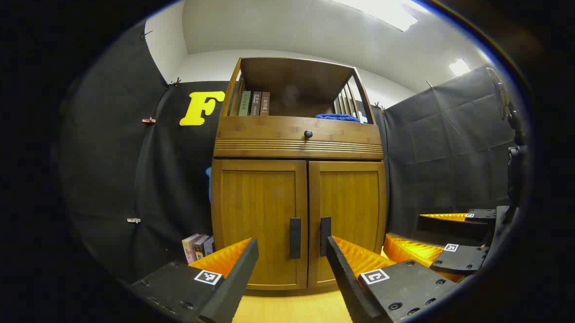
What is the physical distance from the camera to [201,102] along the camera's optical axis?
0.908 meters

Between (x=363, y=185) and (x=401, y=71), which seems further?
(x=401, y=71)

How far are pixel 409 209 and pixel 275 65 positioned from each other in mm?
1382

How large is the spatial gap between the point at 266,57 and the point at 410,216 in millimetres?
1470

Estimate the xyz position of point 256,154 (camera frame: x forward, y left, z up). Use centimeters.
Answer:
(44.5, 9.0, 2.3)

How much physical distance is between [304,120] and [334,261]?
1.511 ft

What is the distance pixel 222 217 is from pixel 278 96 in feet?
2.797

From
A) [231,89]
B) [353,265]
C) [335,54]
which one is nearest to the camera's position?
[353,265]

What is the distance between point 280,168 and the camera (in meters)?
0.444

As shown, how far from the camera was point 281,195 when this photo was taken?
1.427 ft

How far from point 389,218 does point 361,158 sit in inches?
36.33

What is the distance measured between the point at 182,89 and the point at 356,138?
4.079 feet

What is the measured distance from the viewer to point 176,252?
0.638 meters

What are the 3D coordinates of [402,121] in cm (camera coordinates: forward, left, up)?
(105.7, -100.3, 40.9)

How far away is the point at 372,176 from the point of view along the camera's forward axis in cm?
47.6

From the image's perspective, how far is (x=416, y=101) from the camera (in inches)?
35.87

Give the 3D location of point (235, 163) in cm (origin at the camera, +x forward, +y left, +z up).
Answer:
(43.4, 14.9, -0.7)

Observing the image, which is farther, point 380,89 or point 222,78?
point 380,89

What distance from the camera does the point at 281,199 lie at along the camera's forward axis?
0.433m

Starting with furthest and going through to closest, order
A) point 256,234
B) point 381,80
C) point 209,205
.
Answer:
point 381,80 > point 209,205 > point 256,234

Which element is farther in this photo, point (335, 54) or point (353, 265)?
point (335, 54)

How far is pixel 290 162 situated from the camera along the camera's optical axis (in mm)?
452

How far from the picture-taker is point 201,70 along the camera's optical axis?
137.3 centimetres
